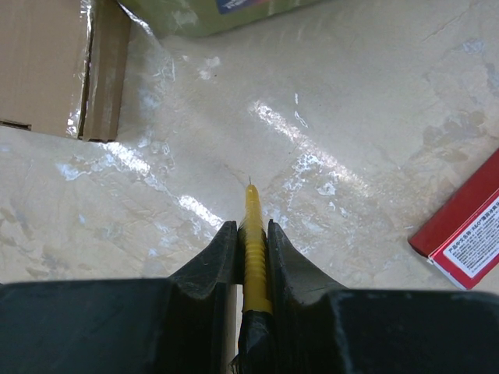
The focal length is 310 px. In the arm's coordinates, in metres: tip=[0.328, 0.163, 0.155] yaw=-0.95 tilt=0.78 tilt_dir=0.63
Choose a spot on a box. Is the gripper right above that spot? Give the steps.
Box: pixel (63, 60)
Where the gripper would land: (256, 196)
Gap right in the picture ≈ -0.137 m
Gap up in the picture ≈ 0.106 m
Picture right, in the arm's axes = (cos(yaw), sin(yaw)) = (cos(-0.95), sin(-0.95)) = (0.582, -0.813)
Picture up, in the arm's axes = (-sin(yaw), cos(yaw)) = (0.813, 0.582)
Move = gap right × picture right + gap up × picture up = -0.137 × (0.582, -0.813) + 0.106 × (0.813, 0.582) = (0.006, 0.173) m
Target = tip + move = (0.328, 0.163) + (0.006, 0.173) = (0.334, 0.336) m
Length of the move = √(0.006² + 0.173²) = 0.173 m
Lined up (within 0.02 m)? 0.173 ≥ 0.02, so no
